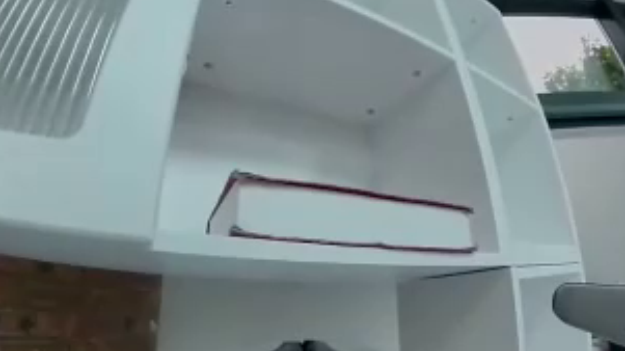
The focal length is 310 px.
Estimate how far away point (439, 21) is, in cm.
50.7
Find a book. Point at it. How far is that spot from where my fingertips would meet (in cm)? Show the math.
Where the fingertips would meet: at (330, 338), depth ≈ 11.0 cm
Book: at (254, 208), depth ≈ 24.3 cm
Ahead = object depth − fingertip depth = 24.3 − 11.0 = 13.3 cm
Right of the fingertips ≈ -5.1 cm
Down from the fingertips ≈ -4.2 cm
Straight-line distance = √(ahead² + right² + down²) = √(13.3² + (-5.1)² + (-4.2)²) = 14.9 cm
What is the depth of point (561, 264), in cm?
44.2
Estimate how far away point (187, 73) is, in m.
0.479
